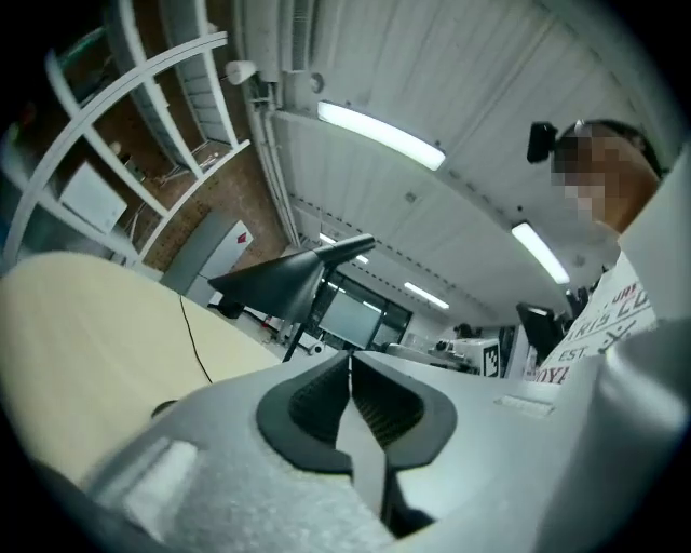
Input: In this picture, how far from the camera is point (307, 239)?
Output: Around 4686mm
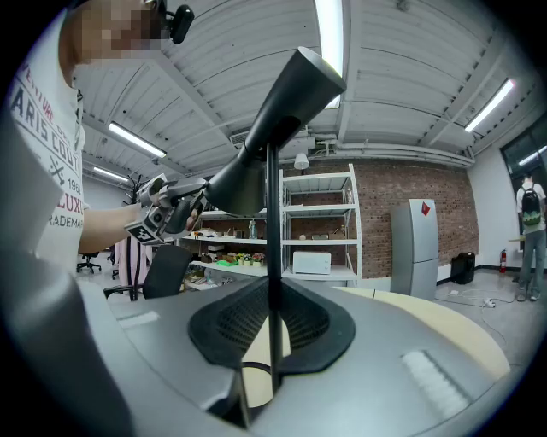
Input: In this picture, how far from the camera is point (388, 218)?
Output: Around 1767mm
